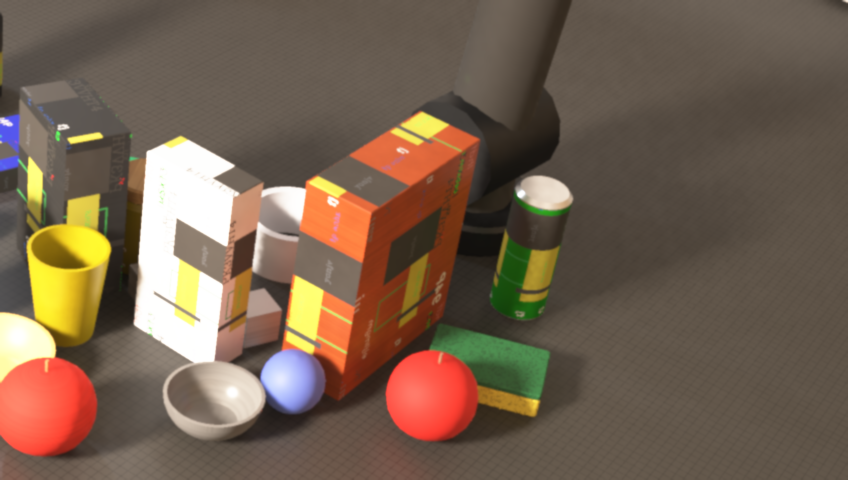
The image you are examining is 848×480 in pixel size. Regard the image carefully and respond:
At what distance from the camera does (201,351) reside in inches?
52.83

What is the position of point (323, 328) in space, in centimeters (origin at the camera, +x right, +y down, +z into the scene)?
(-8.4, 7.4, 131.6)

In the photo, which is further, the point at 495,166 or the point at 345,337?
the point at 495,166

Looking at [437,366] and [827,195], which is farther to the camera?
[827,195]

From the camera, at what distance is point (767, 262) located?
5.375ft

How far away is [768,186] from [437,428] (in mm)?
652

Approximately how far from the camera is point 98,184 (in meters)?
1.34

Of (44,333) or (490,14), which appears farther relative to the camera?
(490,14)

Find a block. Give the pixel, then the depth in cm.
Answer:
(261, 319), 137.3 cm

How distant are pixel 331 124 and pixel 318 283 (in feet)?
1.50

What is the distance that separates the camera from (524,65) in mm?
1462

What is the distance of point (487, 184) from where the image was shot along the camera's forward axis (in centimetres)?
149.7

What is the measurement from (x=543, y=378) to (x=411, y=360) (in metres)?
0.14

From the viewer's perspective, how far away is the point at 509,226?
1439 mm

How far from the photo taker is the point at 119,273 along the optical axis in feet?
4.62

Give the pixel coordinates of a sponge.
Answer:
(498, 367)

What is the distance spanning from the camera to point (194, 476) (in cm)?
124.0

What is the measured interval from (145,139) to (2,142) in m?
0.16

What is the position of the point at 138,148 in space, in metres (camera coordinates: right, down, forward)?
(-0.294, -0.094, 1.620)
